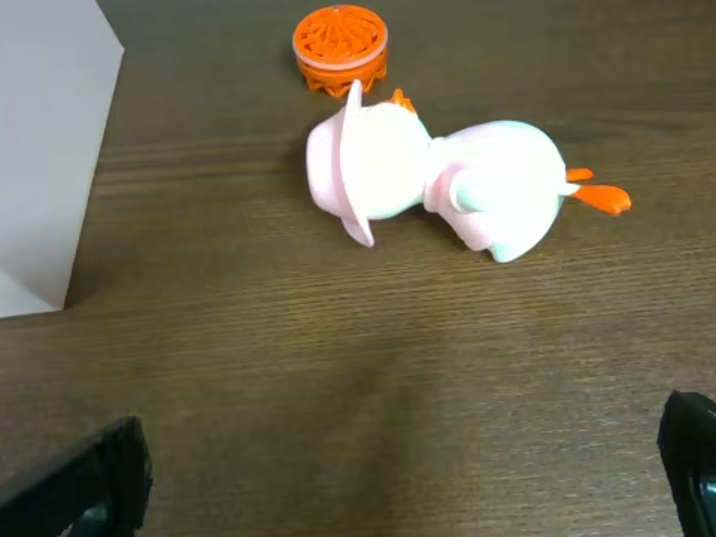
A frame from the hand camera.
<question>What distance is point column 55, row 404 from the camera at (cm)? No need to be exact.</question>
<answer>20 cm</answer>
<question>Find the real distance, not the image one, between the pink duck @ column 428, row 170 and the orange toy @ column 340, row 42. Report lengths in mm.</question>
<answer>113 mm</answer>
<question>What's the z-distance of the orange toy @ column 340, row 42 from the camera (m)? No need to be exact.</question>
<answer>0.26 m</answer>
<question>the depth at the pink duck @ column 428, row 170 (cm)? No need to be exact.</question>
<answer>19 cm</answer>
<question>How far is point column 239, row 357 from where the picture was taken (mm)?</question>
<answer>199 mm</answer>
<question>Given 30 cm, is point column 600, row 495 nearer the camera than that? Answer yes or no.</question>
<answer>Yes</answer>
